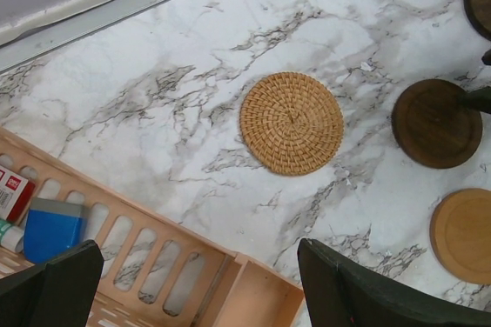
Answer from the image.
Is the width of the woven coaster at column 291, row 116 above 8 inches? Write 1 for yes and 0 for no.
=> 0
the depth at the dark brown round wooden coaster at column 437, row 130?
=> 12.9 inches
